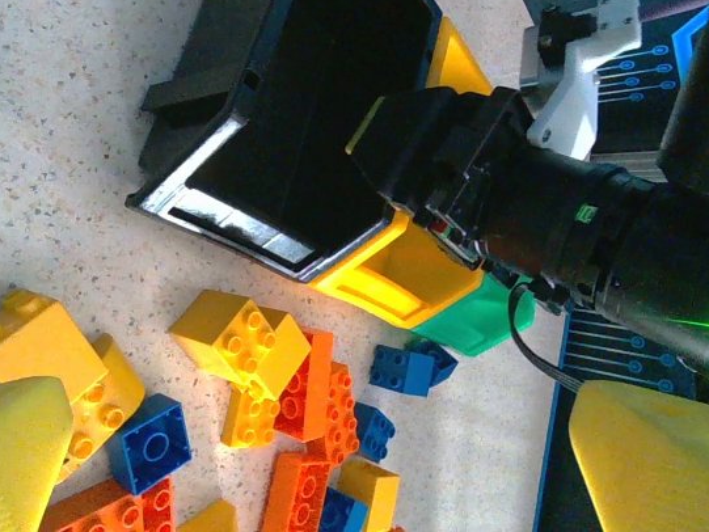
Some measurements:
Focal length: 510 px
1. If a vertical line swept across the image from right to left, which would it hit last: the blue brick seen at (400, 371) or the blue lego seen at (150, 446)?
the blue lego
2. If a spotlight crossed the photo starting at the right edge, would it light the blue lego seen at (150, 446) before or after lighting the centre?
after
3. From the viewpoint of someone facing the lens, which side is the yellow brick seen at (30, 338) on when compared to the yellow lego seen at (371, 485), right or left?
right
4. Is it wrong to say the blue brick seen at (400, 371) isn't to the right of the yellow brick seen at (30, 338)?
yes
5. Using a camera frame where z increases straight out from the lens, is the z value of the yellow brick seen at (30, 338) smaller than that of the blue brick seen at (400, 371)?
yes
